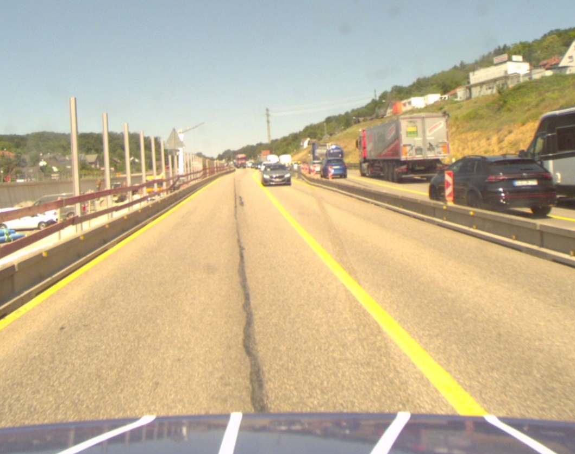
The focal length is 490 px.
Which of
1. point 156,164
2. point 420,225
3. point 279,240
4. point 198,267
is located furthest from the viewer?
point 156,164

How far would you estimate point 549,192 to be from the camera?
10.6m

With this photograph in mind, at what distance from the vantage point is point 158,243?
10538 millimetres

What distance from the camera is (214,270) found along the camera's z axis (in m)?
7.73

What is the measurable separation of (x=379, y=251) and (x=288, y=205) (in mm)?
9467

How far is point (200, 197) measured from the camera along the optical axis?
2400cm

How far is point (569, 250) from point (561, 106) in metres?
32.4

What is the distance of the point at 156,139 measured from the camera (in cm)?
3842

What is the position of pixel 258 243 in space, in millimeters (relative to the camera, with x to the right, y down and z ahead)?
(-669, 307, 10316)

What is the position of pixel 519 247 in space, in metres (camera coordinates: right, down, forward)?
(3.53, 0.27, 8.23)

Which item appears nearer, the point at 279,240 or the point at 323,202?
the point at 279,240

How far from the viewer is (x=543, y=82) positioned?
159 feet

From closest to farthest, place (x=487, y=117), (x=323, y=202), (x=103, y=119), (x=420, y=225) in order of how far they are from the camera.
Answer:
(x=420, y=225), (x=323, y=202), (x=103, y=119), (x=487, y=117)

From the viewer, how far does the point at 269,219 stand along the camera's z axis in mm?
14227

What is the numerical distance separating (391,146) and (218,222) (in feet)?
58.6

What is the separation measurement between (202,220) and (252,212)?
7.31 feet

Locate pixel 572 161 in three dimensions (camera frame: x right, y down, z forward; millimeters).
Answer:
(7107, -1731, 13256)

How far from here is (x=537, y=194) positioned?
10.7 m

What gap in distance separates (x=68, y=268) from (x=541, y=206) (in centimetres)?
915

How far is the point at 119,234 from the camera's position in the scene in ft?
33.8

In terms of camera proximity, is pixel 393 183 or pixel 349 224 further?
pixel 393 183

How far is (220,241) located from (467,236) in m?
4.86

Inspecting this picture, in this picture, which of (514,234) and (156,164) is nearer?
(514,234)
